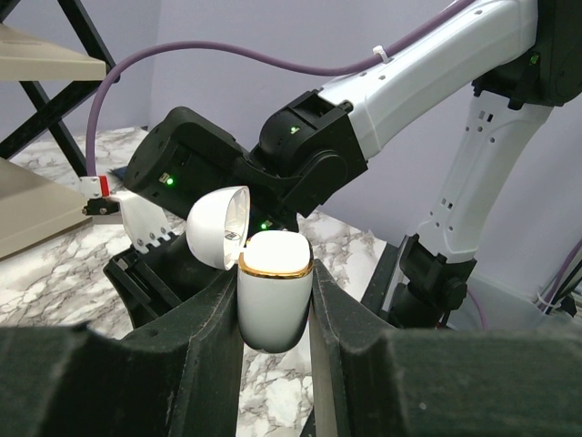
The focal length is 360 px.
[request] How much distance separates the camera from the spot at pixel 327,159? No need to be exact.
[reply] 26 cm
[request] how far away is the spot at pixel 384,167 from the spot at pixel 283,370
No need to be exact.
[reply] 50 cm
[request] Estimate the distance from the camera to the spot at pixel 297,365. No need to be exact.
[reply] 42 cm
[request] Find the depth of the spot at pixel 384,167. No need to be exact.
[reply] 77 cm
